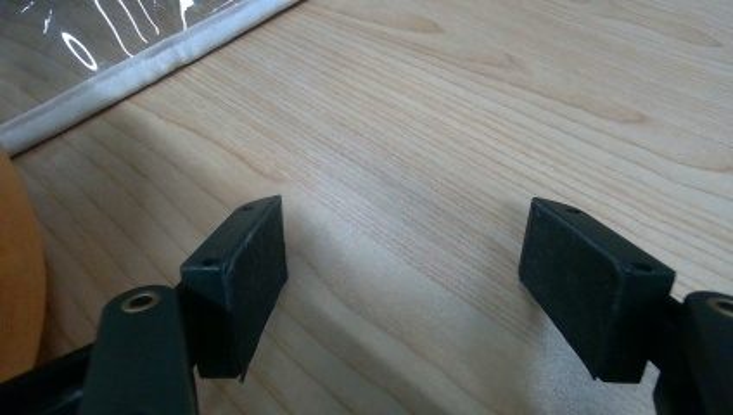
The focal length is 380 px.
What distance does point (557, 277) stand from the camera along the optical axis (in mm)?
78

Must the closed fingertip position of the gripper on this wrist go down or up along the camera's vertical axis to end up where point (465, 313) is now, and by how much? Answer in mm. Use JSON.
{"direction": "down", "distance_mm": 22}

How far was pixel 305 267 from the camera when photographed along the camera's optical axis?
10.9 cm

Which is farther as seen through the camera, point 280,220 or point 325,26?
point 325,26

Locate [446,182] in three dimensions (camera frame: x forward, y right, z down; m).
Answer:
(0.122, 0.026, -0.008)

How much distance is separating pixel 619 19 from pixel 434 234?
0.134m

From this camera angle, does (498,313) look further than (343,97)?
No

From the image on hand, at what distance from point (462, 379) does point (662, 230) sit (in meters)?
0.077

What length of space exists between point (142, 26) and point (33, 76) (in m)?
0.045

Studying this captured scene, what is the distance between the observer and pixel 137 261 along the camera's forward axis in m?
0.111

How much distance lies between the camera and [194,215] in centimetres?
11.8

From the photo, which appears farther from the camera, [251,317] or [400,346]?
[400,346]

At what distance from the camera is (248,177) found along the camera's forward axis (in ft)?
0.409

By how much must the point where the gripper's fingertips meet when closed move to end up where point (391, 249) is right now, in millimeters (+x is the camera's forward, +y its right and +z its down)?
(-1, -1, 6)

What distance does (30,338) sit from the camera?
0.265 feet

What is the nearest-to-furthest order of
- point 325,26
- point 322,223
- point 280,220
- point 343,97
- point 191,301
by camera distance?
point 191,301 → point 280,220 → point 322,223 → point 343,97 → point 325,26

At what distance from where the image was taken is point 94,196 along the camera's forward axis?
12.2cm

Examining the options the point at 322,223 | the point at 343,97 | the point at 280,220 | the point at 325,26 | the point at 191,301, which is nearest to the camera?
the point at 191,301

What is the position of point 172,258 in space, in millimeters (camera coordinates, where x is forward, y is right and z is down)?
(111, -57, 15)

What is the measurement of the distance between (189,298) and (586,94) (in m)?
0.148

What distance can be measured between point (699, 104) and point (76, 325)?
0.215 meters

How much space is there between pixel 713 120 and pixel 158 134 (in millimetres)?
198

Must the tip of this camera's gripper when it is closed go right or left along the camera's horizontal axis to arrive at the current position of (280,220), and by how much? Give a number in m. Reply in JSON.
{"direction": "left", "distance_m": 0.029}

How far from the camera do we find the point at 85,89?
5.36 inches

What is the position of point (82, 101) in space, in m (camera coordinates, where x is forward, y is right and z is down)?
(0.135, -0.103, -0.038)

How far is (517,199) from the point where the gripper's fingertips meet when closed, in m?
0.041

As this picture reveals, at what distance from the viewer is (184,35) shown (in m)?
0.147
